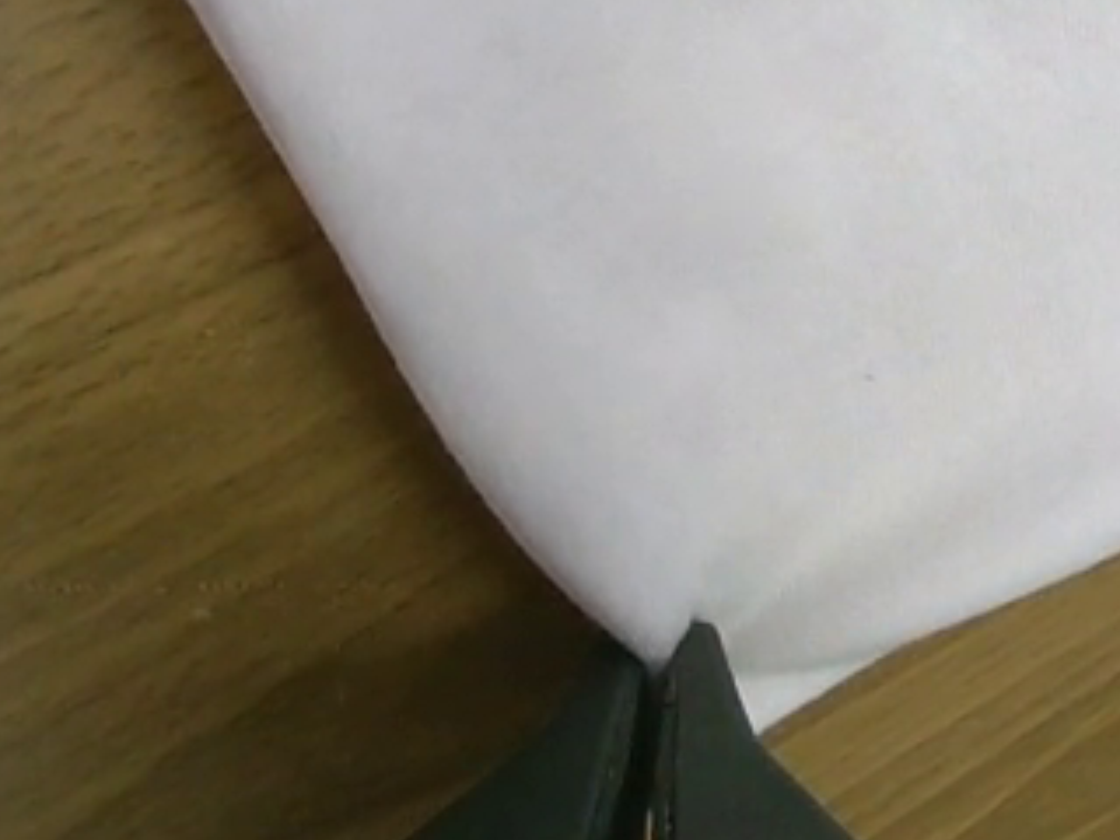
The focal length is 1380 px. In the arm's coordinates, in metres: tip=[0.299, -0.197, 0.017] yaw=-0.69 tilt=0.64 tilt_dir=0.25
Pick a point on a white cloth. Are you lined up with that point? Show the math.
White cloth: at (897, 103)
Spot straight below the gripper: (644, 636)
Offset right in the picture ~ 0.027 m
Offset up in the picture ~ 0.056 m
Picture right, in the arm's axes = (cos(yaw), sin(yaw)) = (cos(-0.69), sin(-0.69)) = (0.771, -0.637)
Picture up, in the arm's axes = (-sin(yaw), cos(yaw)) = (0.637, 0.771)
Move = offset right * picture right + offset up * picture up = 0.027 * (0.771, -0.637) + 0.056 * (0.637, 0.771) = (0.056, 0.026) m
Target = tip + move = (0.299, -0.197) + (0.056, 0.026) = (0.355, -0.171) m
Length of the move = sqrt(0.056**2 + 0.026**2) = 0.062 m
Lined up (within 0.02 m)? 0.062 >= 0.02, so no
